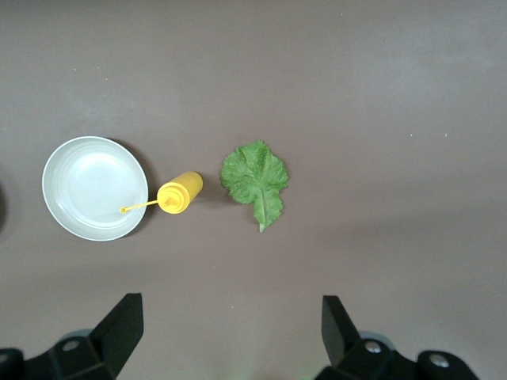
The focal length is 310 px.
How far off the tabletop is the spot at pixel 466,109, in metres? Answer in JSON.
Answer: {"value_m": 0.000}
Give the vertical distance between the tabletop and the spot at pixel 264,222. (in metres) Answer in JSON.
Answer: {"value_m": 0.018}
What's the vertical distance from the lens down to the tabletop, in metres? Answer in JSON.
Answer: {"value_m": 0.577}
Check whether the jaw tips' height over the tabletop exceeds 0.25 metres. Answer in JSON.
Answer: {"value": true}
